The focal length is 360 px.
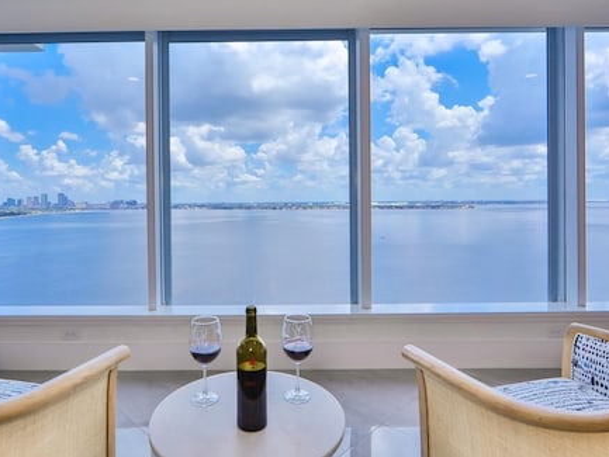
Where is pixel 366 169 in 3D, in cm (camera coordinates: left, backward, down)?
(-42, -261, -43)

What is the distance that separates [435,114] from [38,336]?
331 cm

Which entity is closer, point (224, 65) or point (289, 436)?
point (289, 436)

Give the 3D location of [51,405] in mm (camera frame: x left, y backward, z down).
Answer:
(740, -982, 515)

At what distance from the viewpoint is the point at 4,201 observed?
8.19 ft

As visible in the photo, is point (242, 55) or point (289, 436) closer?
point (289, 436)

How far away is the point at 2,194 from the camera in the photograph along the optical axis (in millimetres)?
2478

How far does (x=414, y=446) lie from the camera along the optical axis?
6.11ft

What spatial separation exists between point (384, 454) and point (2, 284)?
113 inches

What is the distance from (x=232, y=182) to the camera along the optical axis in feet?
9.07

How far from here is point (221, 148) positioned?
2707 millimetres

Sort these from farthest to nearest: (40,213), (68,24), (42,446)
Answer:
(40,213), (68,24), (42,446)

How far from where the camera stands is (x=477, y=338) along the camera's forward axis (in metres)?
2.70

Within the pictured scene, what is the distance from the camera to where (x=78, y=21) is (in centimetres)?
217

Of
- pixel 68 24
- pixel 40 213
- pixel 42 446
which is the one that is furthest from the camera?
pixel 40 213

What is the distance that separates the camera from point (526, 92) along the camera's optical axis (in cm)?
291

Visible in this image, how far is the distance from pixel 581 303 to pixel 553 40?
6.29 ft

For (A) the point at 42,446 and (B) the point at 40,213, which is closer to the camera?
(A) the point at 42,446

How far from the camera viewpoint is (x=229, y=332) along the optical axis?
8.00 ft

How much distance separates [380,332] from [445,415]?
1.32 m

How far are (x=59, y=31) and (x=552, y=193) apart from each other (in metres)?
3.76

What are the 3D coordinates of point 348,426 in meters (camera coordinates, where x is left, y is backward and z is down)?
(-0.20, -1.96, 1.01)

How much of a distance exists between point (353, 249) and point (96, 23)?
2.43m
